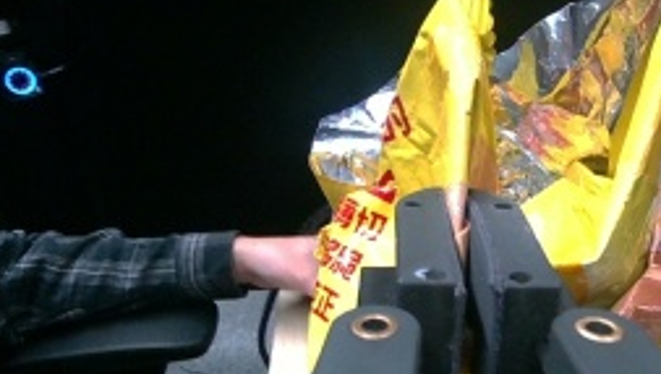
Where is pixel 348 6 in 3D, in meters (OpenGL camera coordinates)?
(0.043, 0.387, -1.229)

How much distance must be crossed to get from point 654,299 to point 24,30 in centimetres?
138.7

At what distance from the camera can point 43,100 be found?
1.34 metres

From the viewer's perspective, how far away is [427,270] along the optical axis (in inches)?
3.14

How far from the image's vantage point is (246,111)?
1353 mm

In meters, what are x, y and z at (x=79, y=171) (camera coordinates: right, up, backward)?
(-0.596, 0.037, -1.441)

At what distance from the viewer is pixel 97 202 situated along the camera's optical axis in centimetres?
147.8

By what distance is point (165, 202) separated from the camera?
147.4 cm

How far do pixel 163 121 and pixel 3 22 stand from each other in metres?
0.36

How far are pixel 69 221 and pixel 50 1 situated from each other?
0.52 metres

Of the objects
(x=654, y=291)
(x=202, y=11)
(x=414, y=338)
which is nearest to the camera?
(x=414, y=338)

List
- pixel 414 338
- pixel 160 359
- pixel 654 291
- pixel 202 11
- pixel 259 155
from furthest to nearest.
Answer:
pixel 259 155 > pixel 202 11 > pixel 160 359 > pixel 654 291 > pixel 414 338

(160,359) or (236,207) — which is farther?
(236,207)

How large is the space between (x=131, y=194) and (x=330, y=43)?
626 mm

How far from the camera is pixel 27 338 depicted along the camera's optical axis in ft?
1.91

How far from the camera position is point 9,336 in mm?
574

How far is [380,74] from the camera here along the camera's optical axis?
1295 mm

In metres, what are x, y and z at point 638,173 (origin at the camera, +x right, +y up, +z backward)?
(0.061, 0.003, -0.106)

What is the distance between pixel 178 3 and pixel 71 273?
0.82m

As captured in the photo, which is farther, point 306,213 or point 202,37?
point 306,213

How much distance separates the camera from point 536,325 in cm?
7.4

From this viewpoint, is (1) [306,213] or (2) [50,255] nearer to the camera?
(2) [50,255]

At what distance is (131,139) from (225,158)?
0.22 meters
